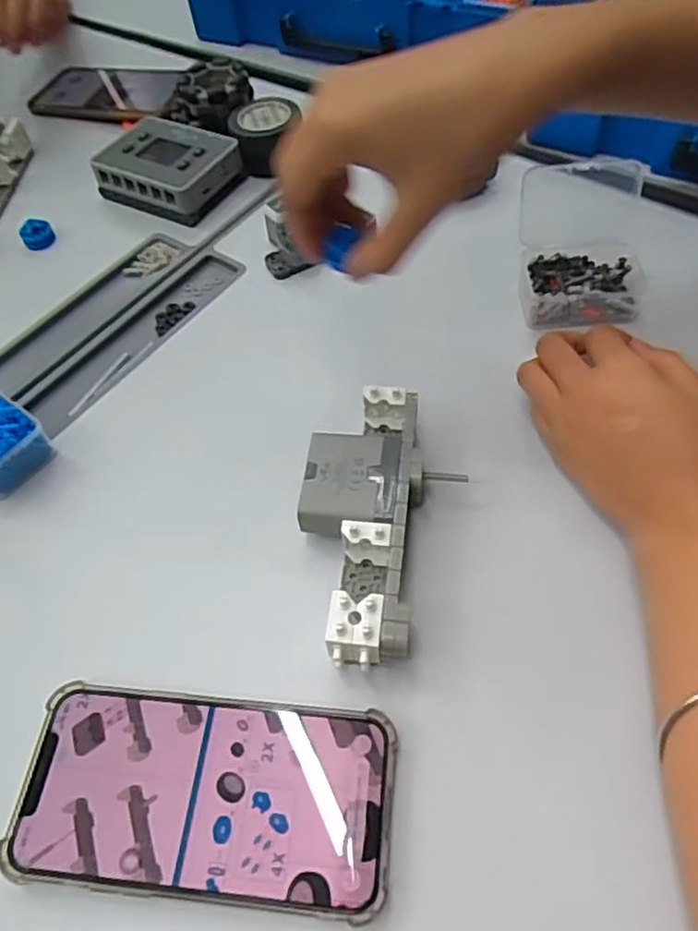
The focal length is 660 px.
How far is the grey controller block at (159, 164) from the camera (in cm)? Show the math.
Edges: (104, 147), (233, 189)
True size ≈ 11.1 cm
Apparent size = √((233 - 104)² + (189 - 147)²) = 136 px
Distance = focal length · true size / apparent size = 660 · 11.1 / 136 = 53.9 cm
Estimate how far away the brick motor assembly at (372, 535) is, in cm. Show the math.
Edges: (416, 393), (329, 656)
True size ≈ 14.7 cm
Apparent size = √((416 - 329)² + (656 - 393)²) = 277 px
Distance = focal length · true size / apparent size = 660 · 14.7 / 277 = 35.0 cm
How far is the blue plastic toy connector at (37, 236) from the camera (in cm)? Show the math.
Edges: (19, 235), (55, 235)
True size ≈ 2.9 cm
Apparent size = 55 - 19 = 36 px
Distance = focal length · true size / apparent size = 660 · 2.9 / 36 = 53.2 cm
